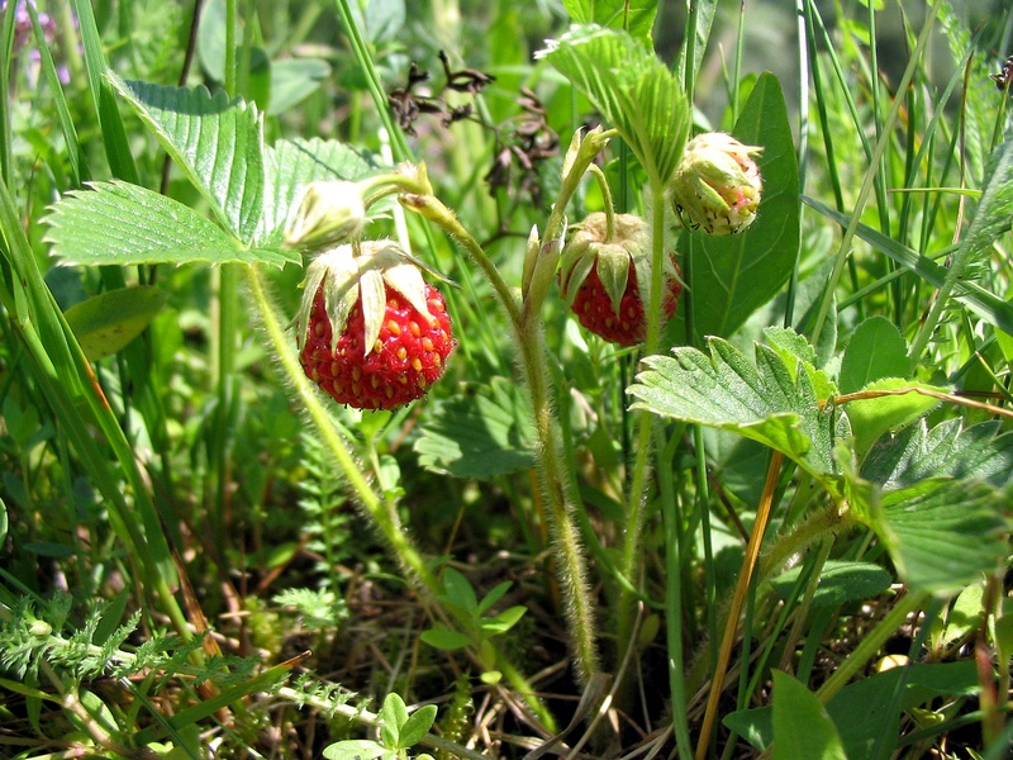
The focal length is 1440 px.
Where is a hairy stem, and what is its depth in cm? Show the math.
Pixel: (645, 418)
Edges: (622, 654), (660, 183)
Apparent size = √((660 - 622)² + (654 - 183)²) = 473 px
Physical size ≈ 4.4 cm
Distance from the camera = focal length × physical size / apparent size = 1440 × 4.4 / 473 = 13.4 cm
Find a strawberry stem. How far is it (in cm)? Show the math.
Pixel: (545, 417)
Edges: (438, 200), (590, 679)
Apparent size = √((590 - 438)² + (679 - 200)²) = 503 px
Physical size ≈ 4.8 cm
Distance from the camera = focal length × physical size / apparent size = 1440 × 4.8 / 503 = 13.7 cm
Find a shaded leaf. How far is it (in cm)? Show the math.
Pixel: (142, 229)
Edges: (46, 217), (296, 255)
Apparent size = √((296 - 46)² + (255 - 217)²) = 253 px
Physical size ≈ 2.2 cm
Distance from the camera = focal length × physical size / apparent size = 1440 × 2.2 / 253 = 12.5 cm
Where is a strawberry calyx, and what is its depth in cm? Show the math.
Pixel: (362, 286)
Edges: (299, 305), (419, 271)
Apparent size = √((419 - 299)² + (305 - 271)²) = 125 px
Physical size ≈ 1.1 cm
Distance from the camera = focal length × physical size / apparent size = 1440 × 1.1 / 125 = 12.7 cm
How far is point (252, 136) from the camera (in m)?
0.148
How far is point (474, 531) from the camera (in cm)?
18.1
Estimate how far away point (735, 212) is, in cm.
12.4
